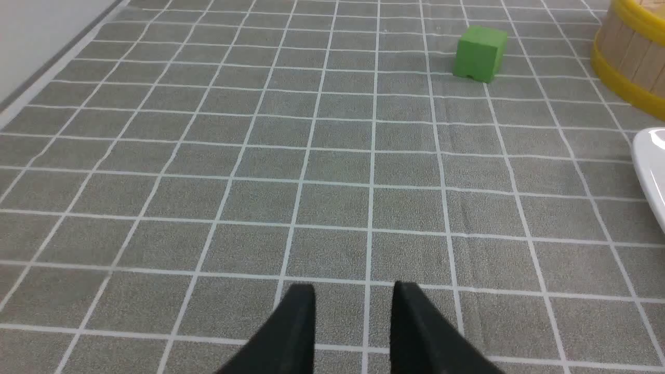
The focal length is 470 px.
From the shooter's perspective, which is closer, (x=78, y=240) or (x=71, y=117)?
(x=78, y=240)

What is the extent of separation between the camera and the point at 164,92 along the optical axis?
413mm

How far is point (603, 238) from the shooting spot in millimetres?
285

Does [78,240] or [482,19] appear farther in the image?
[482,19]

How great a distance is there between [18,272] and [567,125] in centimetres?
39.2

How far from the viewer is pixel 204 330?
24.2 cm

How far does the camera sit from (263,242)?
0.934 feet

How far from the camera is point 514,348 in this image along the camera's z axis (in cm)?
23.4

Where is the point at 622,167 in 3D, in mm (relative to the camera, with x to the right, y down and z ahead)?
(204, -18, 335)

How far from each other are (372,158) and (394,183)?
31mm

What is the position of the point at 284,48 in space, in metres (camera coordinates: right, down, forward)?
(-0.052, -0.148, 0.478)

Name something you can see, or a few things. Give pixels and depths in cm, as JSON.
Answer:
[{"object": "green cube", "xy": [480, 54], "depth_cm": 41.8}, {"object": "basket wall", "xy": [631, 57], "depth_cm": 38.6}]

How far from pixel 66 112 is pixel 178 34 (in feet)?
0.528

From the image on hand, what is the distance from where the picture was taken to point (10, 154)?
0.350 metres

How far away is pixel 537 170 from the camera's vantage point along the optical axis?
333mm

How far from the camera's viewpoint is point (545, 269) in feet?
0.880

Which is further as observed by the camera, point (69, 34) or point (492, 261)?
point (69, 34)

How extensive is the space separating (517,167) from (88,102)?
35.2 cm
